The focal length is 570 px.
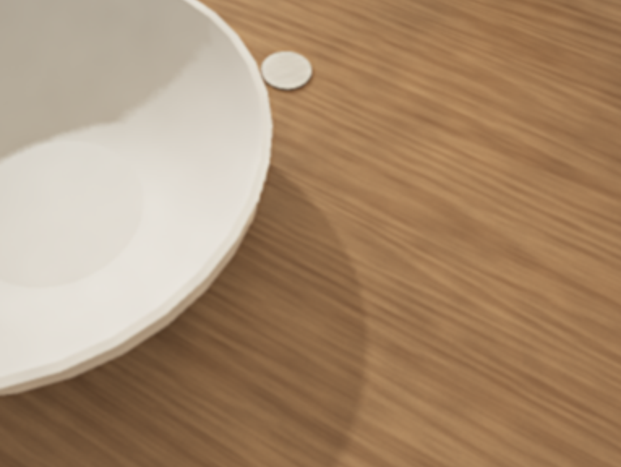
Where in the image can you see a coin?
(286, 72)

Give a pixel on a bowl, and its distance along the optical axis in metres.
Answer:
(10,177), 0.230 metres

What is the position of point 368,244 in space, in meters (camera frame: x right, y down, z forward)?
(0.023, 0.004, 0.228)

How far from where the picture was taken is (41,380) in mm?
147

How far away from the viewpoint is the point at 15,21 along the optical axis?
9.28 inches

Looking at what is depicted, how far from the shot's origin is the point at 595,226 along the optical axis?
238 mm

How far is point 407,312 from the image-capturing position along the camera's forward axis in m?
0.214

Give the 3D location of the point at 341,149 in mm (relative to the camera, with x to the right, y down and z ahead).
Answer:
(14, -36, 251)

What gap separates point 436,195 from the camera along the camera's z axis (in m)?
0.242

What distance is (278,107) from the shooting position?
10.29 inches

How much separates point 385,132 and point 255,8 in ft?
0.327

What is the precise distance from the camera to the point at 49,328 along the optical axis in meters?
0.195

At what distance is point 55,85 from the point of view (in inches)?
9.67

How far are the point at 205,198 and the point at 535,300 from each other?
0.132 m
